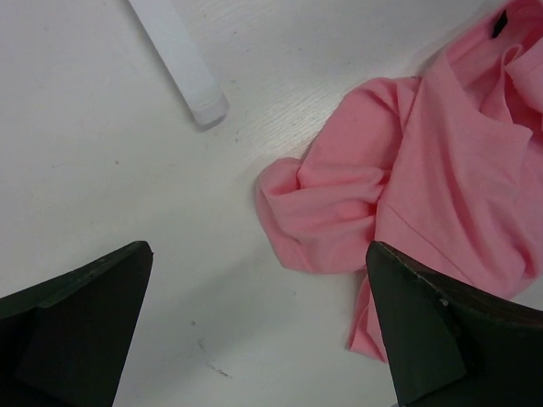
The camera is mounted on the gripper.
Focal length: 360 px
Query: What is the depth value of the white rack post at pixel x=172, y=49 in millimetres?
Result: Depth: 285 millimeters.
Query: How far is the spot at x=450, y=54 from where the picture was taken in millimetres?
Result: 303 millimeters from the camera.
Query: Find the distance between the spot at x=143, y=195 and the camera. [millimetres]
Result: Approximately 304 millimeters.
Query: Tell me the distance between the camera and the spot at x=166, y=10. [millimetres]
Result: 285 millimeters, roughly.
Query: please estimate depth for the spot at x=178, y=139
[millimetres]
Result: 305 millimeters, roughly.
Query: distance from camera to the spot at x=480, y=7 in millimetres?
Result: Depth: 323 millimeters.
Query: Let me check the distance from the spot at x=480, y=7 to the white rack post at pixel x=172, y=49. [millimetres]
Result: The distance is about 275 millimeters.
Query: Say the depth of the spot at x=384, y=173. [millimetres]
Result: 296 millimeters, roughly.
